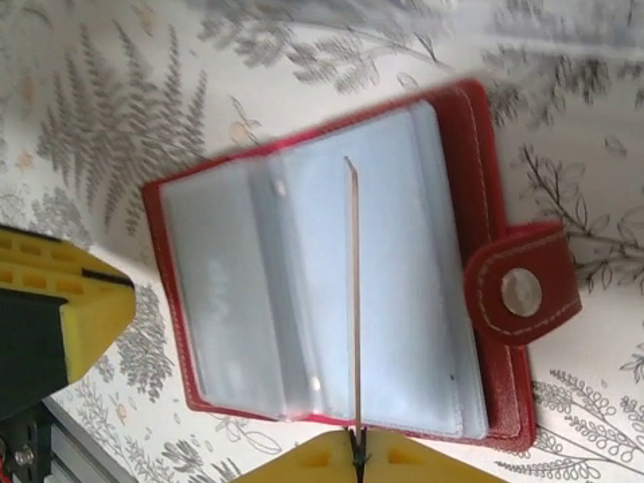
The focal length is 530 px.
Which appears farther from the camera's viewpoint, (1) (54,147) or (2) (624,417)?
(1) (54,147)

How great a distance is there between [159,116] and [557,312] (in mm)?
188

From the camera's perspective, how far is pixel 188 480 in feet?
0.85

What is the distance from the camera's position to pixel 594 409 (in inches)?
5.18

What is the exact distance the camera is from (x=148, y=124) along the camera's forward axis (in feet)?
0.79

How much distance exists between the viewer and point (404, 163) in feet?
0.51

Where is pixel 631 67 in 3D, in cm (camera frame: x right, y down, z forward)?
(7.1, -4.0, 11.8)

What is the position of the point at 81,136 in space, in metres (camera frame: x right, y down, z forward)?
(-0.125, -0.055, 0.282)

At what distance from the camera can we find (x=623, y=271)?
0.405 ft

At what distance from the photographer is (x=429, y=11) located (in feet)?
0.48

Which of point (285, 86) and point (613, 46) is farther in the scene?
point (285, 86)

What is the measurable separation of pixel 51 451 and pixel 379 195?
33.3 centimetres

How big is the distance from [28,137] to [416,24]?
10.35 inches

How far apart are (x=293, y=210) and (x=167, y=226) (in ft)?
0.24

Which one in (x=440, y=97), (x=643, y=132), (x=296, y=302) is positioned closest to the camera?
(x=643, y=132)

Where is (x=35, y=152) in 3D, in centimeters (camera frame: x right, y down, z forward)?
(-16.8, -5.2, 31.7)

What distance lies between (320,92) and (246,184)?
0.04 meters

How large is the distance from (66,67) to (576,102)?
0.839ft

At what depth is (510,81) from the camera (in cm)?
13.6

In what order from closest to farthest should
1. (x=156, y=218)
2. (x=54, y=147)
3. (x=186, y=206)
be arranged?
(x=186, y=206), (x=156, y=218), (x=54, y=147)

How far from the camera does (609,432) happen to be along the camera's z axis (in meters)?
0.13

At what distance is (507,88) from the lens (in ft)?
0.45

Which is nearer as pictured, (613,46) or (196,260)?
(613,46)
